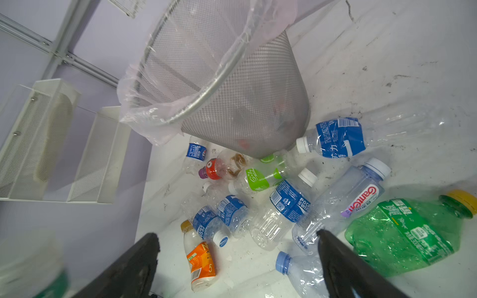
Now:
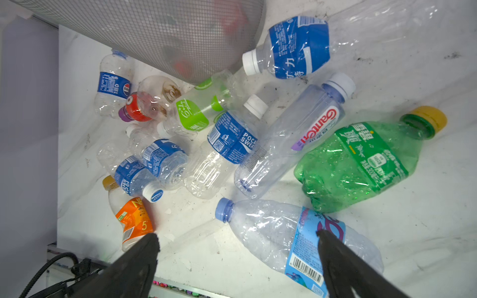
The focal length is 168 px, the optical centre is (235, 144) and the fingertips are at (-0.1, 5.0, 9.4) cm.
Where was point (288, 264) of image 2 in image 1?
out of view
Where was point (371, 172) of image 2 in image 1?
[415, 243]
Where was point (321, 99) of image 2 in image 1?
[362, 178]
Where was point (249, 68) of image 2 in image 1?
[301, 149]
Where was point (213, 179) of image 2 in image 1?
[275, 234]
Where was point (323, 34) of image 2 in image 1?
[358, 133]
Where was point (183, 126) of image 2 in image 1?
[250, 187]
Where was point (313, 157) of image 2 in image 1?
[361, 223]
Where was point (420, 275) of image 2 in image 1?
out of view
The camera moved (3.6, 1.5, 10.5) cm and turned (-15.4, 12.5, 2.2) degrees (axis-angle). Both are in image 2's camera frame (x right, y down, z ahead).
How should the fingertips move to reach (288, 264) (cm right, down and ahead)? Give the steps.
Same point in image 1: out of view, so can't triangulate
Estimated depth: about 20.6 cm
Right of the camera: about 6.5 cm
Down from the camera: about 13.8 cm
From the fingertips = (right, down, depth) - fingertips = (6.5, 13.8, 20.6) - (-0.1, 5.0, 9.4) = (6.6, 8.8, 11.2) cm
Between the fingers? no
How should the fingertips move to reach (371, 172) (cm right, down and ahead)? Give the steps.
Same point in image 1: (415, 243)
Lens distortion: small
With the camera's turn undone = (415, 243) rotated by (15.4, -12.5, -2.2) degrees = (341, 174)
Disparity in x = 341 - 371 = -30 px
Pixels from centre = 341 - 235 = 106 px
Depth = (focal length * move right - pixels from centre * move ahead) / disparity = (168 * 3.6 - 106 * 10.5) / (-30) = (604.8 - 1113) / (-30) = -508.2 / (-30) = 16.9 cm
Right of the camera: about 13.7 cm
Down from the camera: about 2.6 cm
From the fingertips = (right, down, depth) - fingertips = (13.7, 2.6, 16.9) - (-0.1, 5.0, 9.4) = (13.8, -2.4, 7.5) cm
Between the fingers? no
